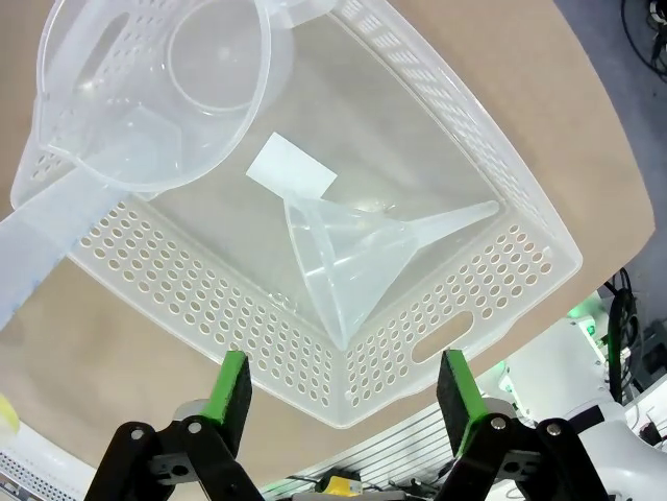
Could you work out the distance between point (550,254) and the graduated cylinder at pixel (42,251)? 10.8 in.
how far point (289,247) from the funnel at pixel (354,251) 1.9 in.
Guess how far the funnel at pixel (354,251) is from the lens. 11.1 in.
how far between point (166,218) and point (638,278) 73.4 in.
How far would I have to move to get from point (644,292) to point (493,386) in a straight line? 58.4 in.
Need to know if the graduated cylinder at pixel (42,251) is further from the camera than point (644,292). No.
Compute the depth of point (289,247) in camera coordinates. 11.1 in.
